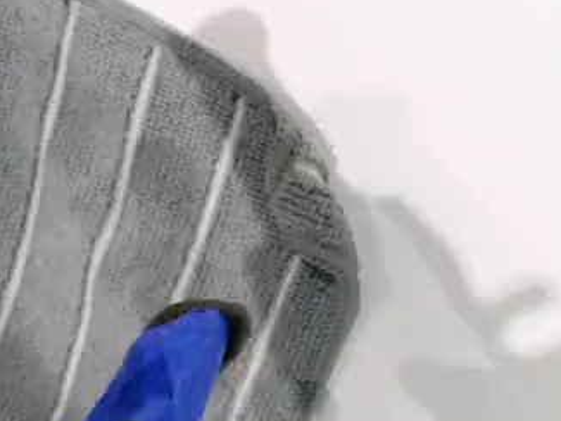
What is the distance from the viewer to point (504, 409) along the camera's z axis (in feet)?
0.56

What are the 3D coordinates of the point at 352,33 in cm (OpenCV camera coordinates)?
(1.6, -3.8, 16.9)

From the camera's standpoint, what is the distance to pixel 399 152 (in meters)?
0.17

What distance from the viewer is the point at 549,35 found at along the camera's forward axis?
154 mm

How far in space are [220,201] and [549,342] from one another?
82 millimetres

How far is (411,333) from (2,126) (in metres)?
0.12

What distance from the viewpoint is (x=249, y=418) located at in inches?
7.87

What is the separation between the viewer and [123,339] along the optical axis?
210 millimetres

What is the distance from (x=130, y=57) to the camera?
7.59 inches

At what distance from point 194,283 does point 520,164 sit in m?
0.09

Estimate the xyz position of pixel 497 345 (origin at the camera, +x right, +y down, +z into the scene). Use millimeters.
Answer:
(48, 30, 170)

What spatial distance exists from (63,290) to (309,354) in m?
0.07

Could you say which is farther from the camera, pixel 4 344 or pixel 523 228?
pixel 4 344

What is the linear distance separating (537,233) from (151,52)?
99 millimetres

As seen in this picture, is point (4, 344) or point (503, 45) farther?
point (4, 344)

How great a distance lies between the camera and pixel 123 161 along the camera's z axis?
0.20 meters

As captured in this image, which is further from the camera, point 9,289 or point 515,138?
point 9,289

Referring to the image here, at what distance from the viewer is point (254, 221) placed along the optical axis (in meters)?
0.19

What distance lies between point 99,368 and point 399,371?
8.6 cm

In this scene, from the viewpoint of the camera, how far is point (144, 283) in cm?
20.5

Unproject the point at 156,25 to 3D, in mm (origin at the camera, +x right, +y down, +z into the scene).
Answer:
(-30, -44, 187)
